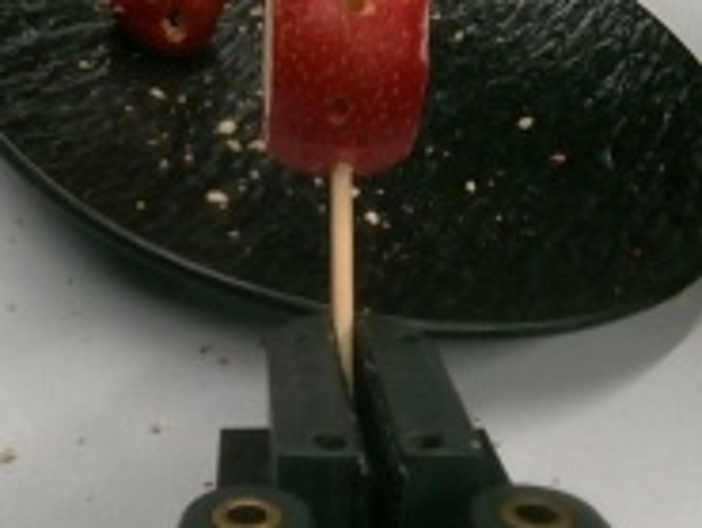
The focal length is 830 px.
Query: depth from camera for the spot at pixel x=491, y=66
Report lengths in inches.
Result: 10.1
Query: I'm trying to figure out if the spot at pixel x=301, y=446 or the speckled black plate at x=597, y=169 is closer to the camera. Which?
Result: spot at pixel x=301, y=446
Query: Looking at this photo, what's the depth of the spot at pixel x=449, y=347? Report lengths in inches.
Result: 7.2
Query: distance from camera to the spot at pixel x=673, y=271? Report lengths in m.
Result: 0.186
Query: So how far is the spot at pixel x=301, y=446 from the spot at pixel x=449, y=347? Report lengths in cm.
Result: 11.0
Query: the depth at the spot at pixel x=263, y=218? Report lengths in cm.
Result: 17.8
